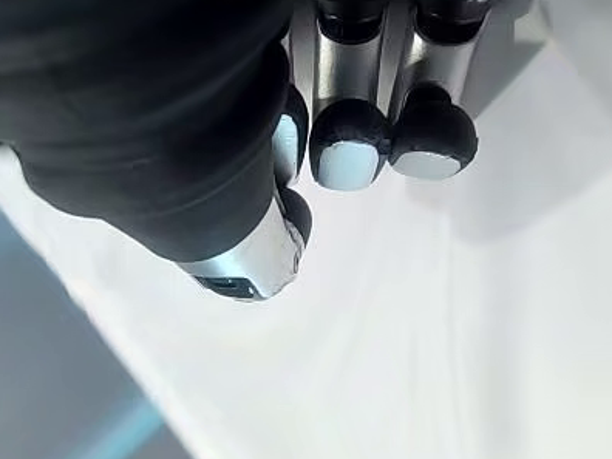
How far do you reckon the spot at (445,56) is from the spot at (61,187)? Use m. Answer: They're about 0.103 m apart.
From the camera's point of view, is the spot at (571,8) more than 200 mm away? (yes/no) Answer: No
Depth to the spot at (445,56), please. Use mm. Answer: About 127 mm.
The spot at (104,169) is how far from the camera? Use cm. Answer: It's about 6.5 cm away.
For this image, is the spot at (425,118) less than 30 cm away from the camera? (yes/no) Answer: Yes
